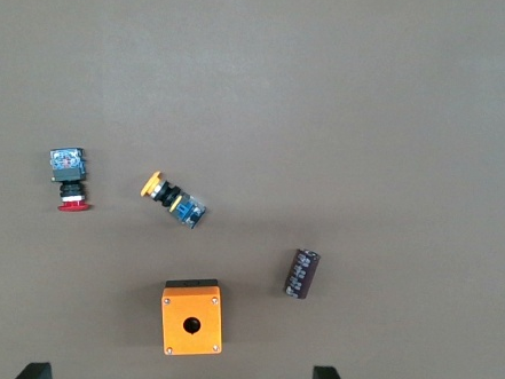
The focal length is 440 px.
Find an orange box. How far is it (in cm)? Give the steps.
Location: (191, 302)
Endpoints: (162, 318), (220, 316)
Apparent size = √((220 − 162)² + (318 − 316)²) = 58 px
True size ≈ 7.2 cm
Depth = focal length × true size / apparent size = 440 × 7.2 / 58 = 54.6 cm
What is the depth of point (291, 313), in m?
0.619
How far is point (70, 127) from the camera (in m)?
0.562
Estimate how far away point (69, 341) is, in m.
0.617
